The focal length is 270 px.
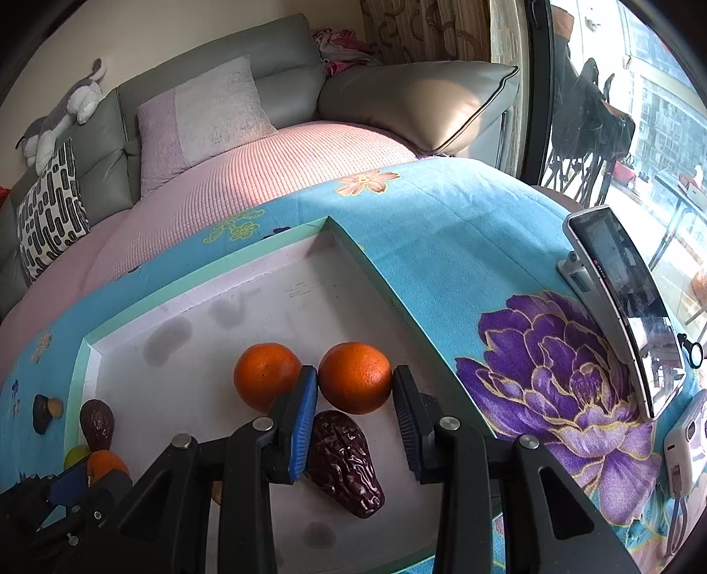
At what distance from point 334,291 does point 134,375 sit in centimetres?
19.4

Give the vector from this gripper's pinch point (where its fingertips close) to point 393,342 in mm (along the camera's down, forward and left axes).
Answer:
(-12, 37, -25)

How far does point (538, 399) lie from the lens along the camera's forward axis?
0.407ft

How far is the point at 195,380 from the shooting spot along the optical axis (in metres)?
0.166

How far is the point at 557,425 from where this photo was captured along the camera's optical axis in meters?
0.111

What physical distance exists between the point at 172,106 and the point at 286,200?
0.628 m

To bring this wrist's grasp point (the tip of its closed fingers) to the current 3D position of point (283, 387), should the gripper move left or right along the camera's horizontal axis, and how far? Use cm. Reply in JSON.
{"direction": "left", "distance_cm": 3.5}

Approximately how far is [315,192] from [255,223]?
85mm

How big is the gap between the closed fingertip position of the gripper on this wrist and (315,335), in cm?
5.8

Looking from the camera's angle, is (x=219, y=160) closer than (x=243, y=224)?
No

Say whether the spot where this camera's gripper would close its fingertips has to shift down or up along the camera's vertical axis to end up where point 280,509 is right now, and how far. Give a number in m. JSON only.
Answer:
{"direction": "down", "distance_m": 0.071}

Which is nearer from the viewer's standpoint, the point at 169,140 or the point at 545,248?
the point at 545,248

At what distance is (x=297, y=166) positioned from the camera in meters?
0.396

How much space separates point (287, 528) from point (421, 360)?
11.9 cm

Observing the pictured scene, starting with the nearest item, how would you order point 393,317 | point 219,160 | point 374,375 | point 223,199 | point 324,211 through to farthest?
point 374,375, point 393,317, point 324,211, point 223,199, point 219,160

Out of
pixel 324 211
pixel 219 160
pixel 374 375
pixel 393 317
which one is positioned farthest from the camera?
pixel 219 160

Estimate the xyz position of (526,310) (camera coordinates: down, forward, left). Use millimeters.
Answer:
(4, 162, -122)

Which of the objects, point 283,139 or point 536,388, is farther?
point 283,139

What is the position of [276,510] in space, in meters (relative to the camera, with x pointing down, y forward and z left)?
(0.109, 0.108, 0.040)

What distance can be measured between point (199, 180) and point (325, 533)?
1.864 ft

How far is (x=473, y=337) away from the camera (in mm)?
158

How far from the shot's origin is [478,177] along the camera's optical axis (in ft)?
0.985

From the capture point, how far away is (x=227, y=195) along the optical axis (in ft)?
1.230

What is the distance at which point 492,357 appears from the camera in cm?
14.7

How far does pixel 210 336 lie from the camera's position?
19.1cm

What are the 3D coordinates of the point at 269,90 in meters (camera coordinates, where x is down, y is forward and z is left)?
(-0.690, 0.643, 0.267)

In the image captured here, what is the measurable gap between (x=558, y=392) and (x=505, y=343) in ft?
0.162
